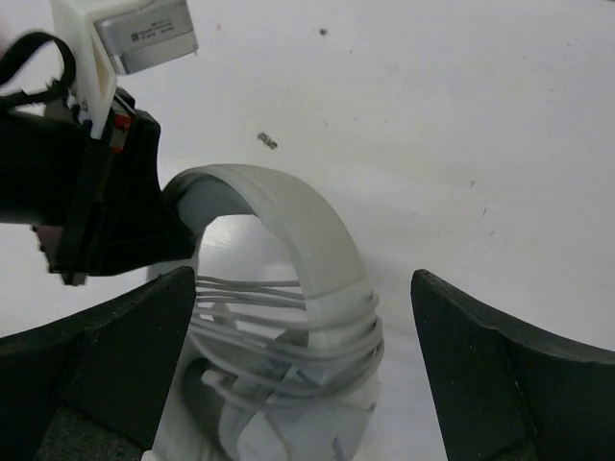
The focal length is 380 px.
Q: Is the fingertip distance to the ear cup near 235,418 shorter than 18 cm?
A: Yes.
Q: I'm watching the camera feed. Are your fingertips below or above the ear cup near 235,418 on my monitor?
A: Above.
